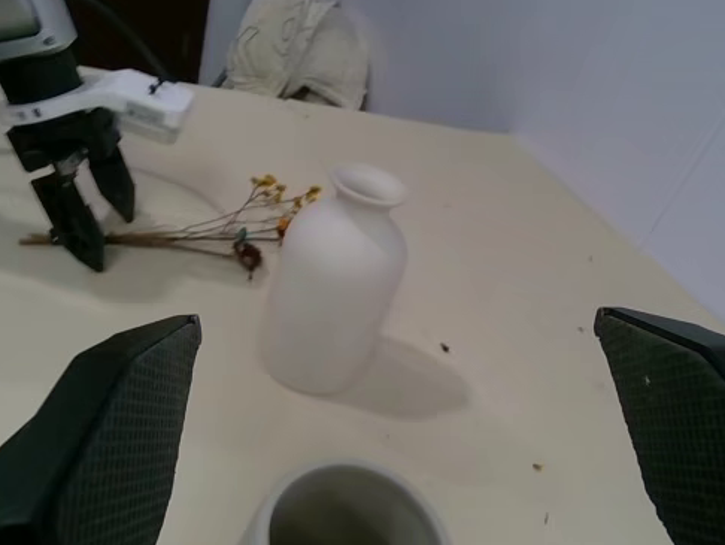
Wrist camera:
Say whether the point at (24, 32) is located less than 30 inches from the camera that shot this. yes
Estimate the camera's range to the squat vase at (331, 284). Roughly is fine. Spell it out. thirteen inches
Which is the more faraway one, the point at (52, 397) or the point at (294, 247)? the point at (294, 247)
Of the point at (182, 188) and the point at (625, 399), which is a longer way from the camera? the point at (182, 188)
